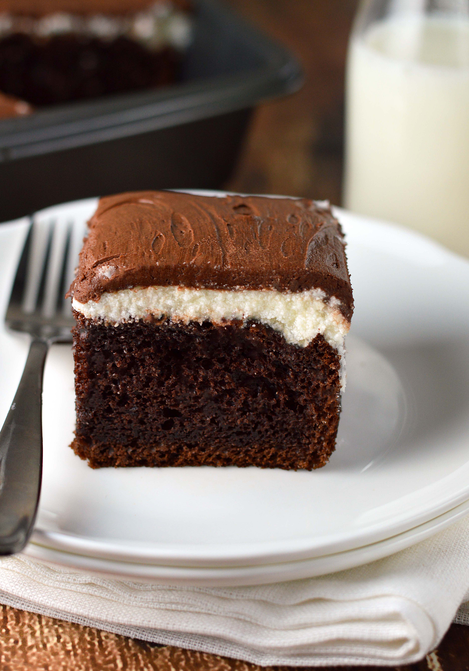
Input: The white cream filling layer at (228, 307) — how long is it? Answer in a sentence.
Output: Measured along its longest side, the white cream filling layer at (228, 307) is about 6.6 cm.
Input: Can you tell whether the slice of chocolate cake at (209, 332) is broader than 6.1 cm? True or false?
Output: true
